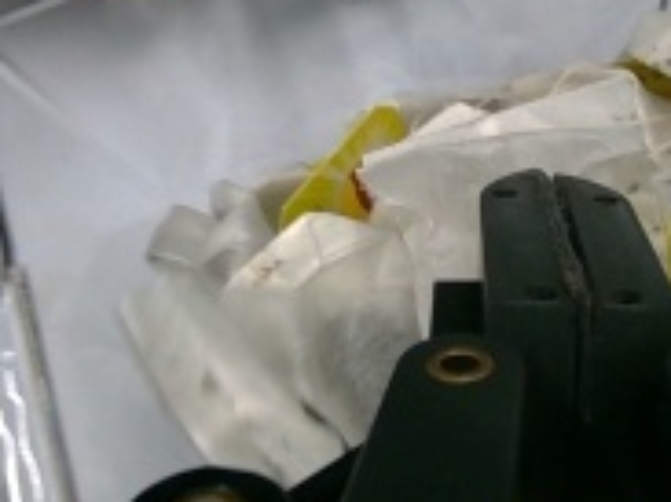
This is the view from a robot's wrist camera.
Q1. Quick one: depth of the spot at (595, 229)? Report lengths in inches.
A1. 3.6 inches

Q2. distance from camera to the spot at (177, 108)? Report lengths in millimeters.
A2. 217 millimeters

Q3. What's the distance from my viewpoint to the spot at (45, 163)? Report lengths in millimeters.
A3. 219 millimeters

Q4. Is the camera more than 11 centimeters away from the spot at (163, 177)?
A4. yes

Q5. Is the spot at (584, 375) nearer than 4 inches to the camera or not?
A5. yes

